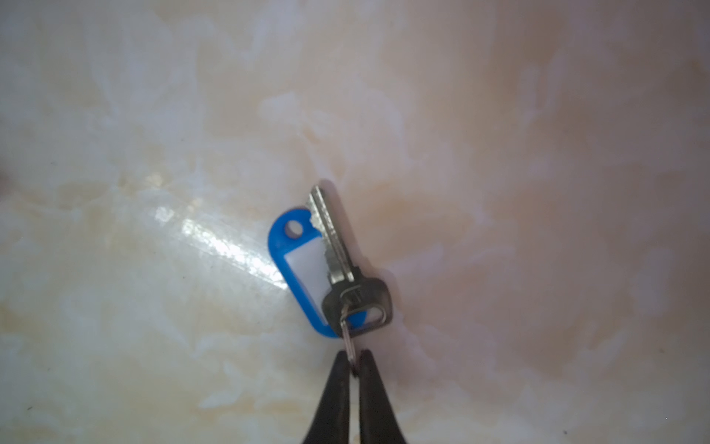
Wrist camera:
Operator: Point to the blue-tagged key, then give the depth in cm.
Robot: [334, 246], 8.4 cm
